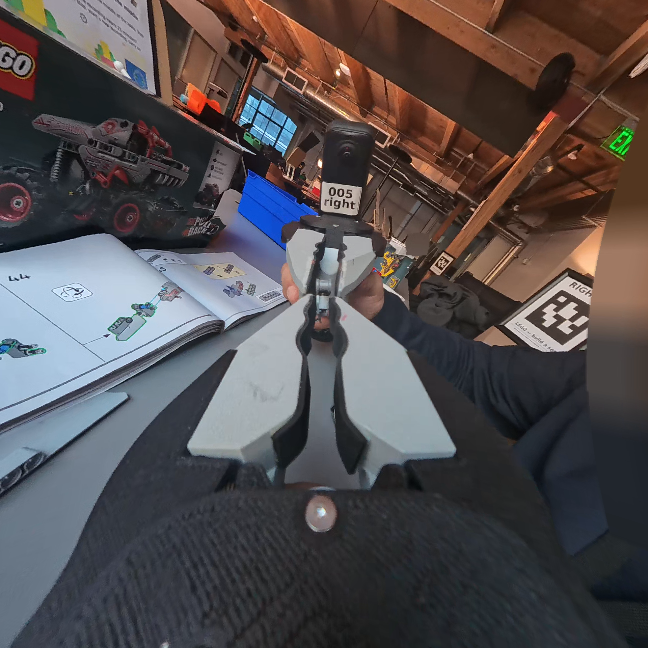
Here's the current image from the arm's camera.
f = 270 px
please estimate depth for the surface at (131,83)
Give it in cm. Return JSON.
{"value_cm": 19.5}

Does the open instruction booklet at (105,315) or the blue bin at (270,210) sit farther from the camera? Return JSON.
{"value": "blue bin"}

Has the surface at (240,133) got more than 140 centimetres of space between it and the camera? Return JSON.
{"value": true}

